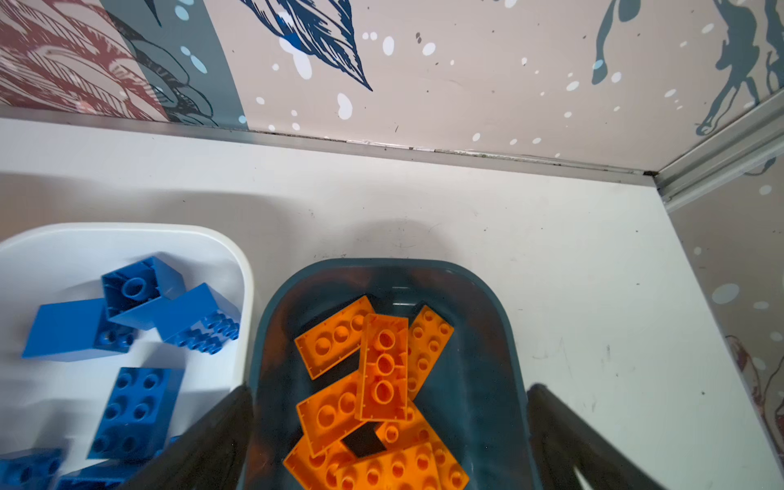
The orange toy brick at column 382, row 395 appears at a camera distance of 188 mm.
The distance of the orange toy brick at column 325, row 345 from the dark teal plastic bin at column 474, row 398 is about 123 mm.
